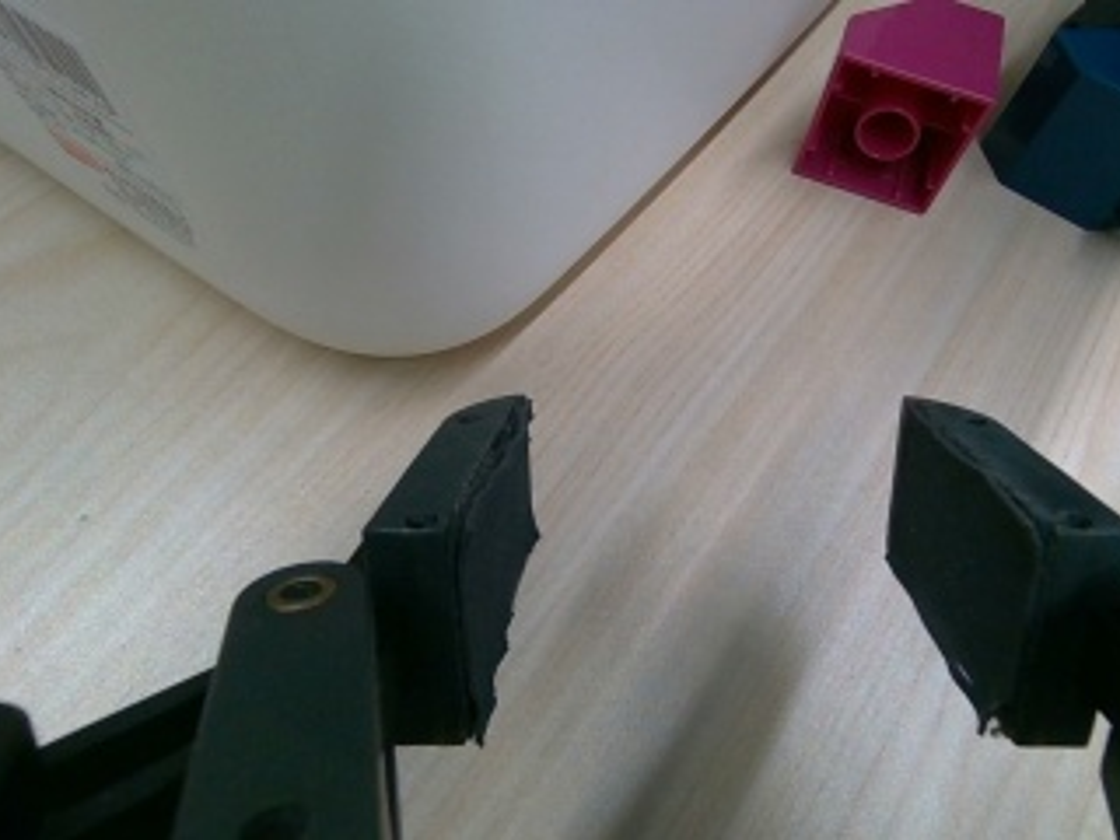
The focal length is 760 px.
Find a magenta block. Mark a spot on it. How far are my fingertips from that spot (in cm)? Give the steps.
Where the fingertips would meet: pixel (715, 470), depth ≈ 11.4 cm
Magenta block: pixel (915, 71), depth ≈ 14.5 cm
Forward = object depth − fingertip depth = 14.5 − 11.4 = 3.1 cm
Right of the fingertips ≈ 4.1 cm
Down from the fingertips ≈ -7.4 cm
Total distance = √(forward² + right² + down²) = √(3.1² + 4.1² + (-7.4)²) = 9.0 cm
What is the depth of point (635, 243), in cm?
15.8
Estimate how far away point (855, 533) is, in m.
0.134
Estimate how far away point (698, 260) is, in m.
0.158
